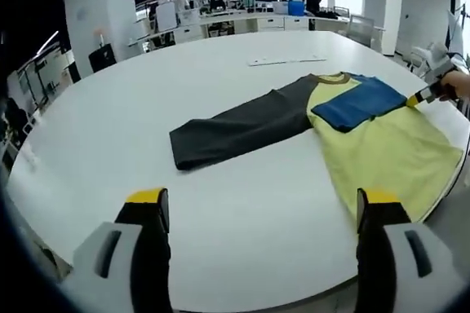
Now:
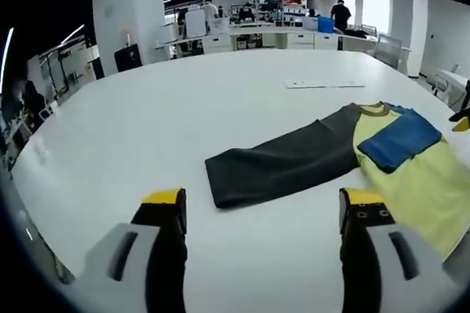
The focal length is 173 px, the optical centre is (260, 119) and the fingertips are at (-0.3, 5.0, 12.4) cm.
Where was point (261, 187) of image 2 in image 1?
[219, 149]
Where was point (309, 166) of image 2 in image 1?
[265, 128]
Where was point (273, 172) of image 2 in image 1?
[231, 136]
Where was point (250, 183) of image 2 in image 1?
[209, 147]
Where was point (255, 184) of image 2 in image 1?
[214, 147]
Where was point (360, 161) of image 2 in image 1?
[312, 122]
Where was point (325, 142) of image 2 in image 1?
[280, 107]
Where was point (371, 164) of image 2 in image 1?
[325, 124]
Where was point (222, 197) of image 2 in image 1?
[183, 159]
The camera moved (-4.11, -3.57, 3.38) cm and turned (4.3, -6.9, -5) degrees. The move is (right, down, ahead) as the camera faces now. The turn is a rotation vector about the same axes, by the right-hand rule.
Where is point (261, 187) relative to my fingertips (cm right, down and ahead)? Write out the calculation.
Match in image 1: (219, 149)
Lens distortion: too large to triangulate
Estimated depth ≈ 23.6 cm
Right of the camera ≈ 0.1 cm
Down from the camera ≈ 9.9 cm
Offset = (right, down, depth) − fingertips = (0.1, 9.9, 23.6) − (-0.3, 5.0, 12.4) = (0.4, 4.9, 11.2) cm
Would the fingertips close on that exact spot? no
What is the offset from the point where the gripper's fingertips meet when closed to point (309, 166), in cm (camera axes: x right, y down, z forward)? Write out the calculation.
Match in image 1: (265, 128)
Lens distortion: too large to triangulate
Estimated depth ≈ 26.1 cm
Right of the camera ≈ 7.8 cm
Down from the camera ≈ 7.5 cm
Offset = (right, down, depth) − fingertips = (7.8, 7.5, 26.1) − (-0.3, 5.0, 12.4) = (8.1, 2.5, 13.7) cm
Would the fingertips close on that exact spot? no
